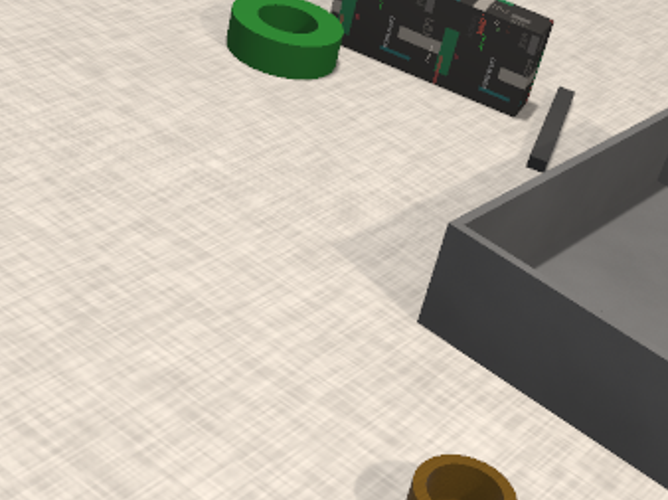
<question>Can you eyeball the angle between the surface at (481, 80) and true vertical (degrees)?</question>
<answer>0 deg</answer>
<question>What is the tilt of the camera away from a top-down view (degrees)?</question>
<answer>57 deg</answer>
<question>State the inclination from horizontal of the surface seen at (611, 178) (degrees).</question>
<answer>90 deg</answer>
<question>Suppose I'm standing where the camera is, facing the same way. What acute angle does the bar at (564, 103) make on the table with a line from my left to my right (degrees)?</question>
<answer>72 deg</answer>
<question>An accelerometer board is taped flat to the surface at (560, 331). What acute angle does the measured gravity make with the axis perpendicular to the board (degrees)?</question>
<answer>90 deg</answer>
